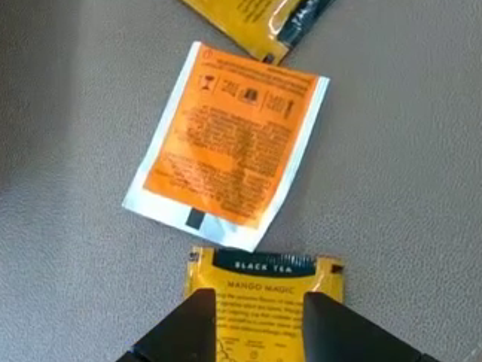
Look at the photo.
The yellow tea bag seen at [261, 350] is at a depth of 7.9 in.
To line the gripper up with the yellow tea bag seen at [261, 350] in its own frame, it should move 0.2 in right and 2.3 in down.
